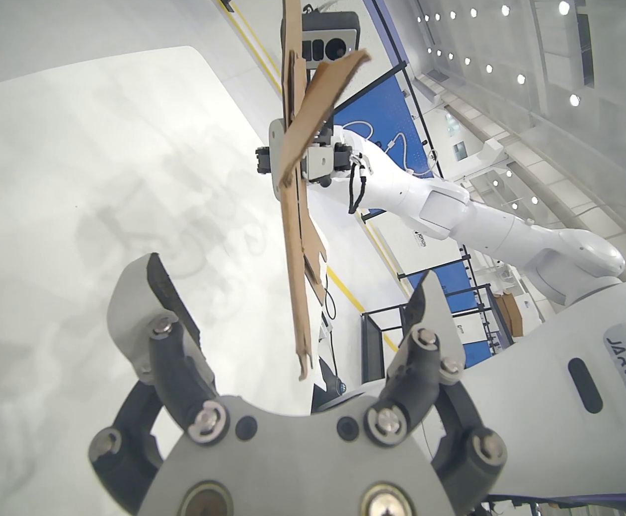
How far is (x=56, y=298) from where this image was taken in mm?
182

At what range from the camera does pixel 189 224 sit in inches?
13.03

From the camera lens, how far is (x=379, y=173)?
14.16 inches

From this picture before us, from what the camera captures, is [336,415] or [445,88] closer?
[336,415]

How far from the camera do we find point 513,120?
4.404 metres

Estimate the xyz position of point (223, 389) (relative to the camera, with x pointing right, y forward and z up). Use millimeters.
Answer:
(-116, 297, -171)

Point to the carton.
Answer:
[294,242]

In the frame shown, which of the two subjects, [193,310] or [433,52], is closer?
[193,310]

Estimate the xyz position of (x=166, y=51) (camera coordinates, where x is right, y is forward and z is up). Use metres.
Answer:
(-0.258, 0.386, 0.366)

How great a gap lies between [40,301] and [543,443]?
1.936ft

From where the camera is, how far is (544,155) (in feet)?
13.096

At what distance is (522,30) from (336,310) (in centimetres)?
494.9

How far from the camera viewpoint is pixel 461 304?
3.353 meters

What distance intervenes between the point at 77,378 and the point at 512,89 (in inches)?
246.66

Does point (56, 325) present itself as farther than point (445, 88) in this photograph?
No

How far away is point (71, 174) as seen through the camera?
0.217m

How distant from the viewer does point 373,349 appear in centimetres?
217.3

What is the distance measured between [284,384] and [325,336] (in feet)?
4.289
